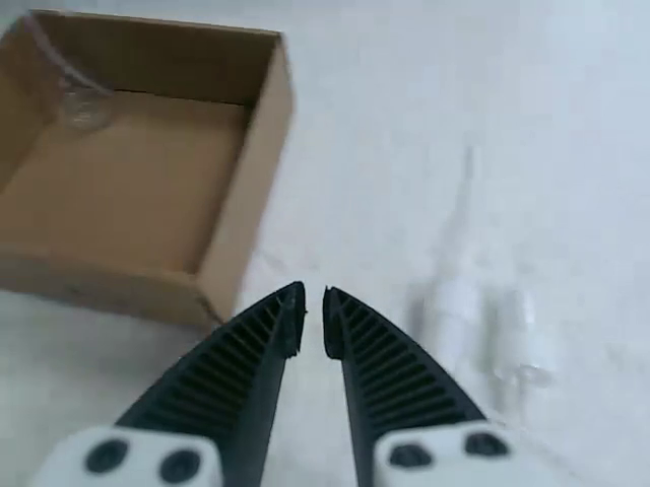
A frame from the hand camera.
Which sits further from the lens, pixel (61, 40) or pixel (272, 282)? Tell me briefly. Pixel (61, 40).
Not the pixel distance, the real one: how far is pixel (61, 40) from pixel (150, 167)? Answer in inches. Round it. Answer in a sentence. The distance is about 4 inches.
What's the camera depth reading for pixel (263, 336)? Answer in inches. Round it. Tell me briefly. Somewhere near 5 inches.
